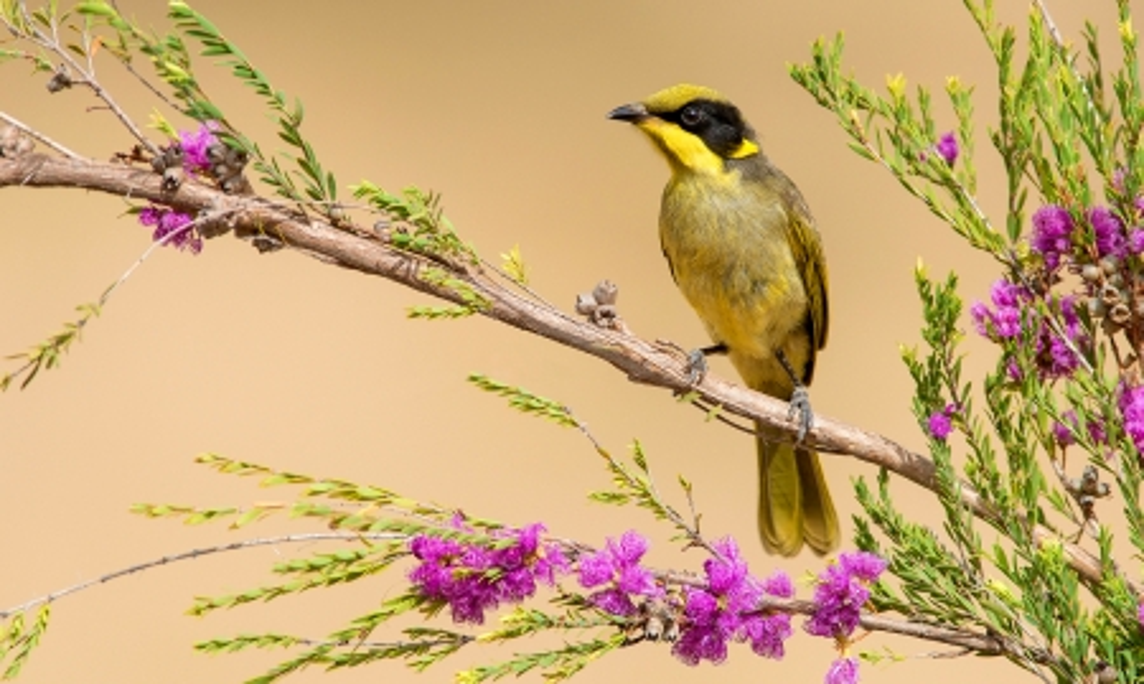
Okay, and how long is the bird seen at (746,288)?
A. 8 centimeters
B. 16 centimeters
-> B
Any idea how wide the bird seen at (746,288) is?
A. 2 centimeters
B. 9 centimeters
C. 1 centimeter
D. 5 centimeters
-> D
Please tell me the depth of the bird seen at (746,288) as seen from the camera.
A. 33 centimeters
B. 65 centimeters
C. 46 centimeters
D. 23 centimeters
-> B
